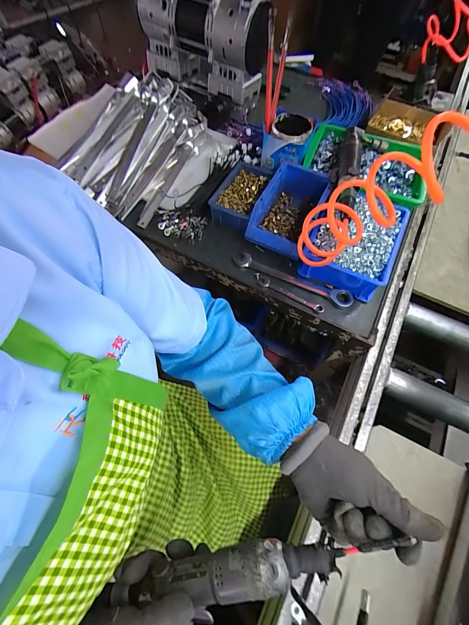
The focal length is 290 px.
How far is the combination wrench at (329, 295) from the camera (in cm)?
54.2
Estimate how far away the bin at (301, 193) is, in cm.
57.7
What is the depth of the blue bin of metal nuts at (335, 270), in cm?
54.2
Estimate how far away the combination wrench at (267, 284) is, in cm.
53.0
